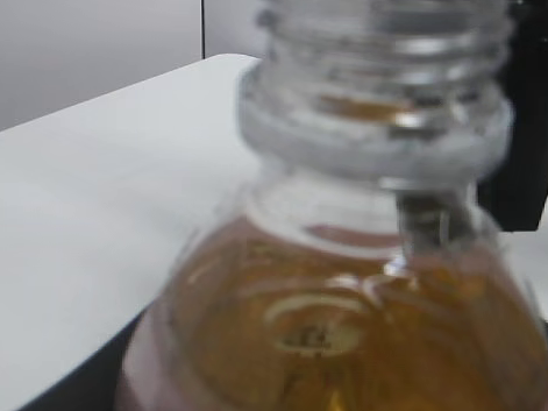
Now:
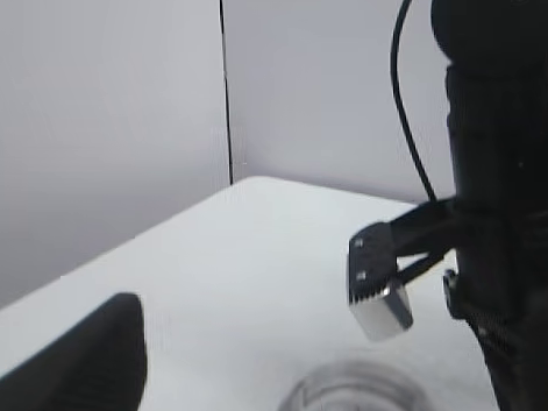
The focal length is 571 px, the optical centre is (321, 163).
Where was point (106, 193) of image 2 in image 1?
[69, 71]
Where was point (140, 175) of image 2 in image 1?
[106, 56]
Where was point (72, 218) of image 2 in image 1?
[31, 94]
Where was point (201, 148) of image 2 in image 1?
[174, 35]
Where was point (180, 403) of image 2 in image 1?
[142, 264]
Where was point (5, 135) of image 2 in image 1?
out of view
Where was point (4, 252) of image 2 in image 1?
out of view
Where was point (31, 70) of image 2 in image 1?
out of view
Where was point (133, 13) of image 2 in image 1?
out of view
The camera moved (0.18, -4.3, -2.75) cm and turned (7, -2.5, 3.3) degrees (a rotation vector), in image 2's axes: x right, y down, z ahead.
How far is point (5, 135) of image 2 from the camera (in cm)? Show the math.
Match in image 1: out of view, so can't triangulate
Estimated depth ~ 58.2 cm
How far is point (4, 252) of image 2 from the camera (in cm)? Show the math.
Match in image 1: out of view, so can't triangulate
Estimated depth ~ 60.2 cm
